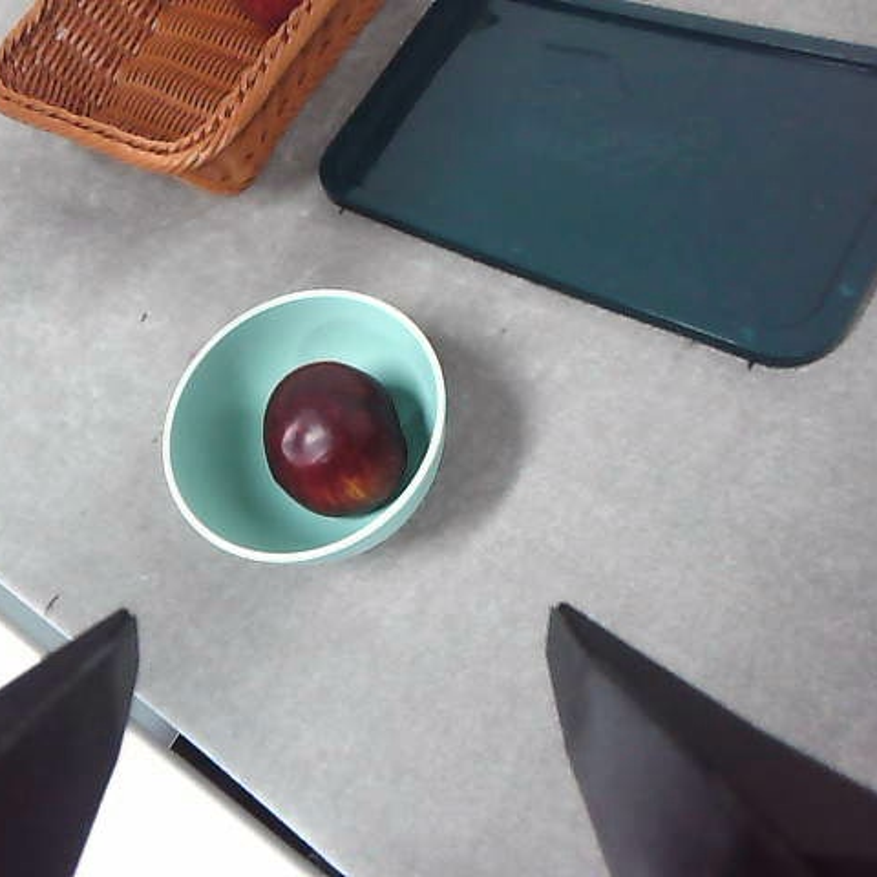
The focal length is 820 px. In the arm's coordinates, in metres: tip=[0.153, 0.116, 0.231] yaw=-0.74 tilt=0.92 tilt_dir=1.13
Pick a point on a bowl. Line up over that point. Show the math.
Bowl: pixel (221, 430)
Going straight down, the gripper lands at: (541, 781)
Offset right in the image ~ -0.124 m
Offset up in the image ~ 0.147 m
Image right, in the arm's axes = (cos(yaw), sin(yaw)) = (cos(-0.74), sin(-0.74)) = (0.738, -0.674)
Image up, in the arm's axes = (-sin(yaw), cos(yaw)) = (0.674, 0.738)
Move = offset right * image right + offset up * image up = -0.124 * (0.738, -0.674) + 0.147 * (0.674, 0.738) = (0.008, 0.192) m
Goal = tip + move = (0.153, 0.116) + (0.008, 0.192) = (0.161, 0.308) m
Distance to move = sqrt(0.008**2 + 0.192**2) = 0.192 m
Already lined up (within 0.02 m)? 0.192 >= 0.02, so no
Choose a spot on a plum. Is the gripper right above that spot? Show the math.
Plum: pixel (331, 441)
Going straight down, the gripper lands at: (541, 781)
Offset right in the image ~ -0.059 m
Offset up in the image ~ 0.117 m
Image right, in the arm's axes = (cos(yaw), sin(yaw)) = (cos(-0.74), sin(-0.74)) = (0.738, -0.674)
Image up, in the arm's axes = (-sin(yaw), cos(yaw)) = (0.674, 0.738)
Move = offset right * image right + offset up * image up = -0.059 * (0.738, -0.674) + 0.117 * (0.674, 0.738) = (0.035, 0.126) m
Goal = tip + move = (0.153, 0.116) + (0.035, 0.126) = (0.188, 0.242) m
Distance to move = sqrt(0.035**2 + 0.126**2) = 0.131 m
Lined up (within 0.02 m)? 0.131 >= 0.02, so no
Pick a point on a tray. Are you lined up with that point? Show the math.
Tray: pixel (620, 165)
Going straight down, the gripper lands at: (541, 781)
Offset right in the image ~ 0.066 m
Offset up in the image ~ 0.267 m
Image right, in the arm's axes = (cos(yaw), sin(yaw)) = (cos(-0.74), sin(-0.74)) = (0.738, -0.674)
Image up, in the arm's axes = (-sin(yaw), cos(yaw)) = (0.674, 0.738)
Move = offset right * image right + offset up * image up = 0.066 * (0.738, -0.674) + 0.267 * (0.674, 0.738) = (0.229, 0.153) m
Goal = tip + move = (0.153, 0.116) + (0.229, 0.153) = (0.382, 0.269) m
Distance to move = sqrt(0.229**2 + 0.153**2) = 0.275 m
Lined up (within 0.02 m)? 0.275 >= 0.02, so no
